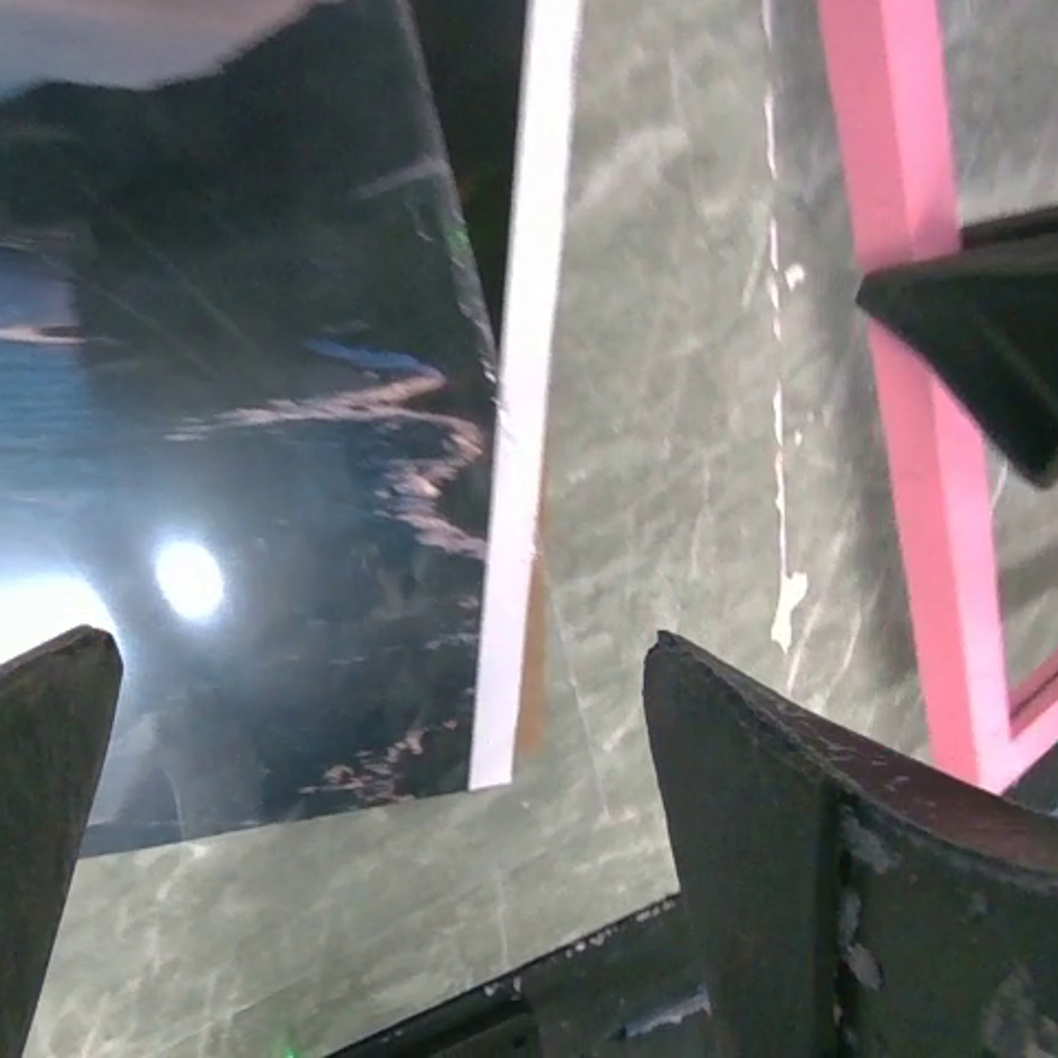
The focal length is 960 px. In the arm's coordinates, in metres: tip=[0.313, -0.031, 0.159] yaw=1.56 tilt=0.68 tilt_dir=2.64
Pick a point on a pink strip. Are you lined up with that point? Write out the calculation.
Pink strip: pixel (867, 49)
Where the gripper would land if lowered vertically: (220, 459)
Gap right in the picture ≈ 0.179 m
Gap up in the picture ≈ 0.114 m
Picture right, in the arm's axes = (cos(yaw), sin(yaw)) = (cos(1.56), sin(1.56)) = (0.011, 1.000)
Picture up, in the arm's axes = (-sin(yaw), cos(yaw)) = (-1.000, 0.011)
Move = gap right * picture right + gap up * picture up = 0.179 * (0.011, 1.000) + 0.114 * (-1.000, 0.011) = (-0.112, 0.180) m
New position = tip + move = (0.313, -0.031) + (-0.112, 0.180) = (0.201, 0.149) m
Length of the move = sqrt((-0.112)^2 + 0.180^2) = 0.212 m
Lined up (within 0.02 m)? 0.212 >= 0.02, so no
